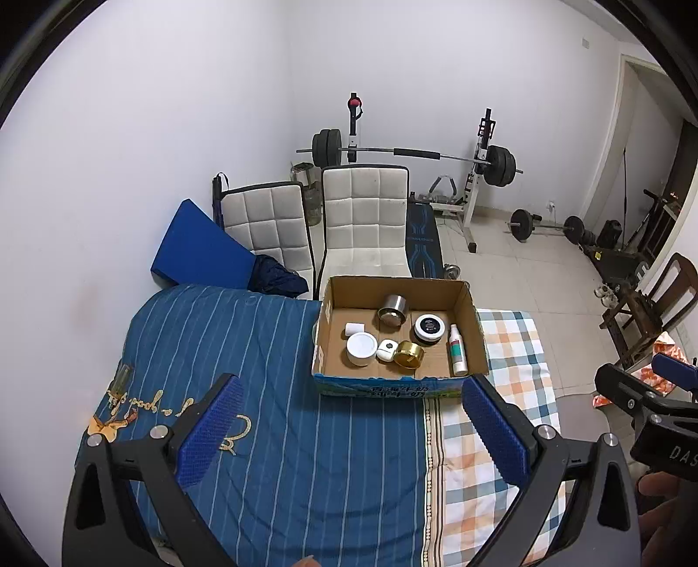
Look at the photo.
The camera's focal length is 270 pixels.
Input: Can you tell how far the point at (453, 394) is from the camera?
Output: 51 cm
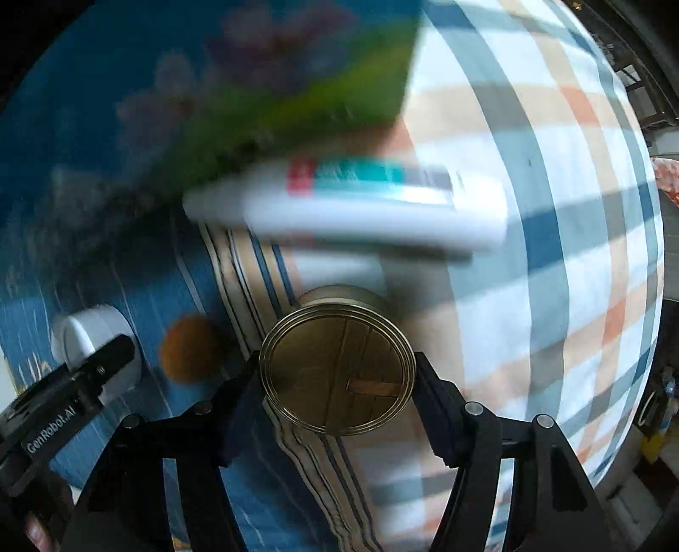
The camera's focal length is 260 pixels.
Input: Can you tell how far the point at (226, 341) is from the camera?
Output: 12 cm
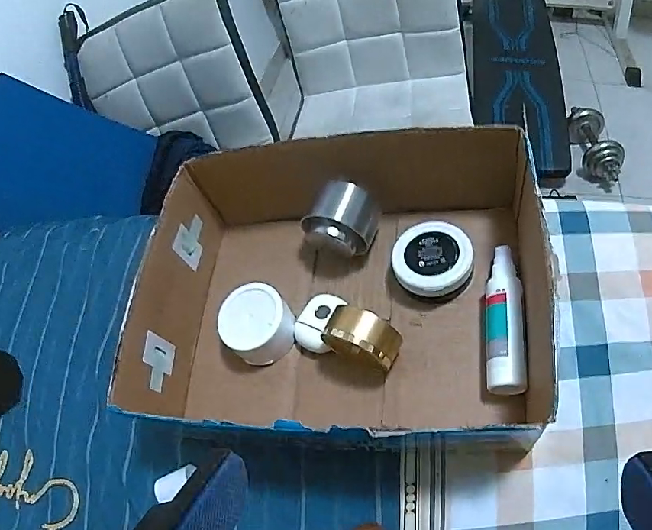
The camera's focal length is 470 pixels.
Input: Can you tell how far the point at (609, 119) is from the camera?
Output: 136 cm
